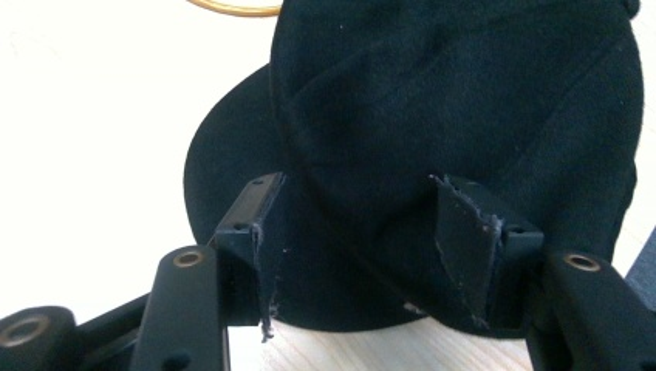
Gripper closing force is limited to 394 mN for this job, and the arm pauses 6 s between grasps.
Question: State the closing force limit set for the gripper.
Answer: The closing force limit is 394 mN.

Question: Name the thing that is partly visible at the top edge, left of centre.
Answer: A gold-coloured curved rim

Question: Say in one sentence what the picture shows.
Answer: A robot gripper's two black fingers are positioned over a dark fabric item, apparently a cap, on a pale surface.

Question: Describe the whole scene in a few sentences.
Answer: A dark, soft fabric item that looks like a cap lies on a pale, light-coloured surface. Two black gripper fingers with worn, frayed pads reach in from the bottom of the view. Part of a gold-coloured curved object shows at the top edge, and something bluish-grey is at the right edge.

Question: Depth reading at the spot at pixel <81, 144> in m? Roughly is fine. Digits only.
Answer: 0.19

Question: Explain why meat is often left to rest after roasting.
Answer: Resting lets the juices settle back through the meat so that less runs out when it is carved.

